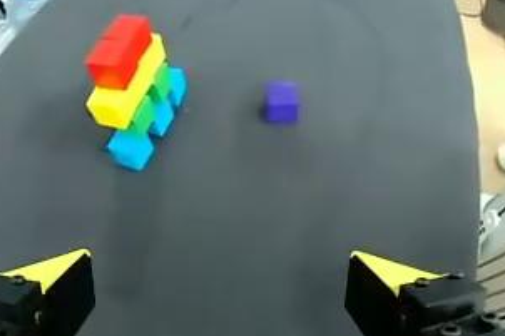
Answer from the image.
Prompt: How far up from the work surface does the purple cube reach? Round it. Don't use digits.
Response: Three centimetres

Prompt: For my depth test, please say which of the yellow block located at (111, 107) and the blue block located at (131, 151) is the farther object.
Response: The blue block

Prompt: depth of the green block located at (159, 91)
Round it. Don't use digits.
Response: Thirty-three centimetres

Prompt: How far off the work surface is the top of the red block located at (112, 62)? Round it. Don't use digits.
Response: Twelve centimetres

